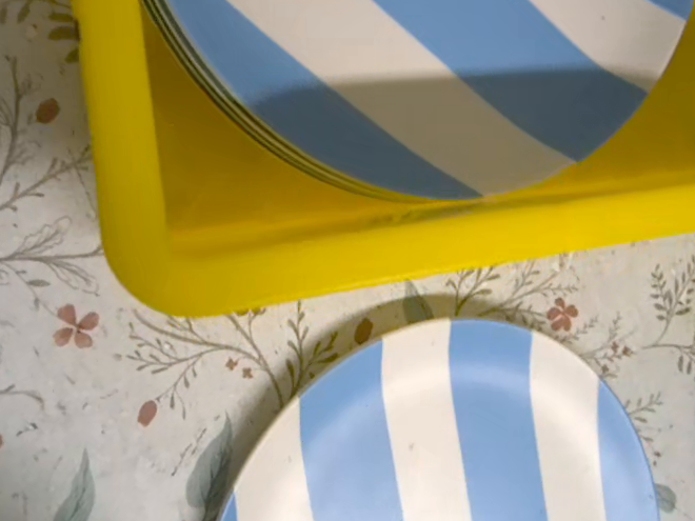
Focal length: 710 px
<question>How far is pixel (x=429, y=428) from where the picture was taken? (in meters)</question>
<answer>0.272 m</answer>
<question>Looking at this photo, would you say pixel (x=113, y=502) is nearer to the camera than pixel (x=515, y=324)?</question>
<answer>yes</answer>
<question>What distance separates pixel (x=246, y=271) from the camera? (in meters)</question>
<answer>0.147 m</answer>
<question>How much distance separates the camera from pixel (x=601, y=132)? (in meters)</question>
<answer>0.246 m</answer>
<question>What depth does the camera see pixel (x=362, y=141) at? (in meters)</question>
<answer>0.216 m</answer>
